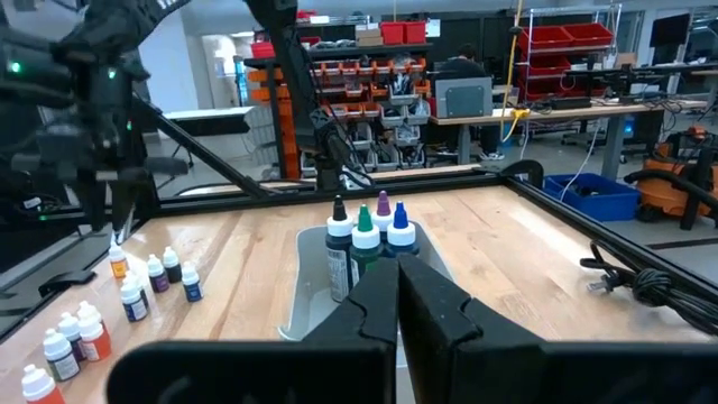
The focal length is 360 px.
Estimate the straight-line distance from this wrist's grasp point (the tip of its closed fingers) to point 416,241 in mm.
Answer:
260

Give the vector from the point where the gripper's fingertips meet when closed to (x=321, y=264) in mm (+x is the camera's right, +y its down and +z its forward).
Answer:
(-55, 50, 305)

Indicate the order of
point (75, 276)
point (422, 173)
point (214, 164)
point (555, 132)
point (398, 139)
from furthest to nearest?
point (555, 132) → point (398, 139) → point (422, 173) → point (214, 164) → point (75, 276)

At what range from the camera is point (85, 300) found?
0.449m

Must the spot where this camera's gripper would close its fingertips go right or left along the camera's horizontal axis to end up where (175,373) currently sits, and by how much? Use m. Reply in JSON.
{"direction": "left", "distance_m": 0.028}

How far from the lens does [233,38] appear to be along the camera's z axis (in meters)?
4.396

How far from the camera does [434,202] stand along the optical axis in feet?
2.280

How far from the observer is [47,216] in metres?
0.704

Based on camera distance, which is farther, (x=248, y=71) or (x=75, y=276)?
(x=248, y=71)

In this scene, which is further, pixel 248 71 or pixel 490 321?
pixel 248 71

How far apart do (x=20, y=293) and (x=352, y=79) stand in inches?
89.66

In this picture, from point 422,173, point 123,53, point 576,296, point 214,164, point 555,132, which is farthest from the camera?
point 555,132

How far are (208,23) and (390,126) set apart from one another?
3292 millimetres

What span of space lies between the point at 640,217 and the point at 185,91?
4.670m

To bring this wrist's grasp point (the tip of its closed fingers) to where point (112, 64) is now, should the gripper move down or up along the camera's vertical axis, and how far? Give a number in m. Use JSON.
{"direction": "up", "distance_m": 0.183}

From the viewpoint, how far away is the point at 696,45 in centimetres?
351.2

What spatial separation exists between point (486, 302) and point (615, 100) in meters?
2.871

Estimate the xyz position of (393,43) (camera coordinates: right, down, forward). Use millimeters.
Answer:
(191, -939, 2117)

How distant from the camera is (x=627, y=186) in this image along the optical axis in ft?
7.955

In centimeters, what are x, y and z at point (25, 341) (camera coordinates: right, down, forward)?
(-35.4, 14.5, 38.2)

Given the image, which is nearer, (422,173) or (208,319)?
(208,319)

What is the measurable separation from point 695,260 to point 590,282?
6.988ft

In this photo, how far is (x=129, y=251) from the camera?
22.48 inches

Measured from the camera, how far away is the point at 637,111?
2.342 m

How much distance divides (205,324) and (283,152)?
229.1cm

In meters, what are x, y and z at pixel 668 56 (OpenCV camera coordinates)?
(2.916, -1.398, 3.422)

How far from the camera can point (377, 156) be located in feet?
7.657
